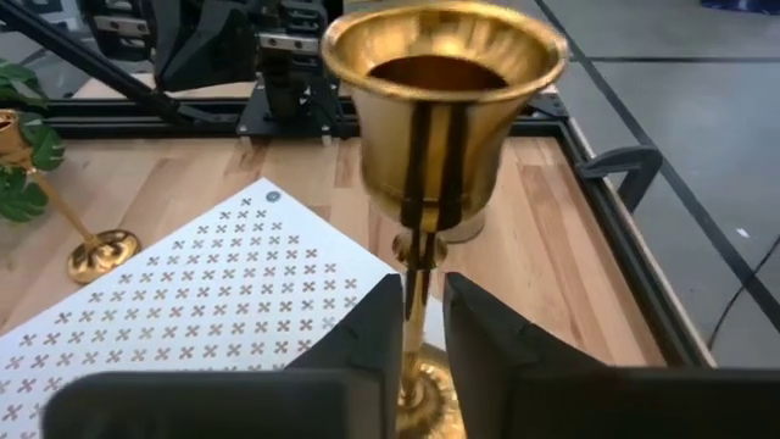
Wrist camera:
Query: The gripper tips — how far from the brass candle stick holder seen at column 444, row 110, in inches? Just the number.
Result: 2.4
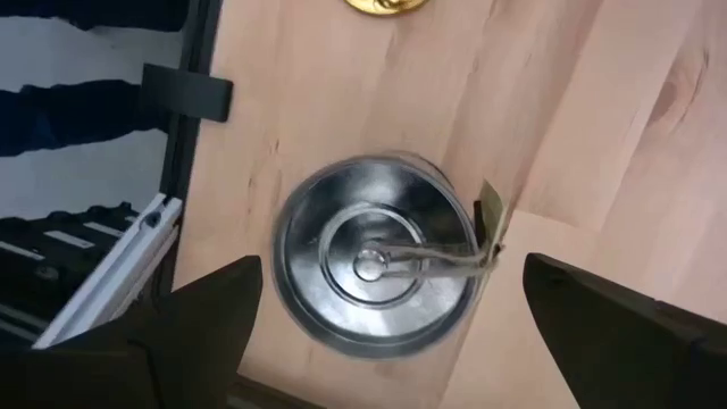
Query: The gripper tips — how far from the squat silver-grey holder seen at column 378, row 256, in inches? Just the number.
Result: 0.7
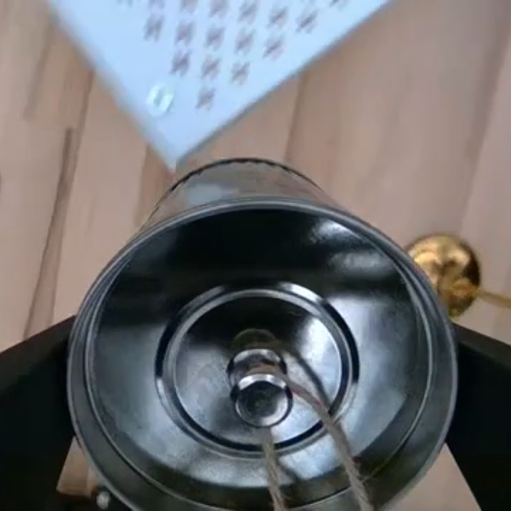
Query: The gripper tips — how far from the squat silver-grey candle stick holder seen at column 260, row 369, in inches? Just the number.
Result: 1.1
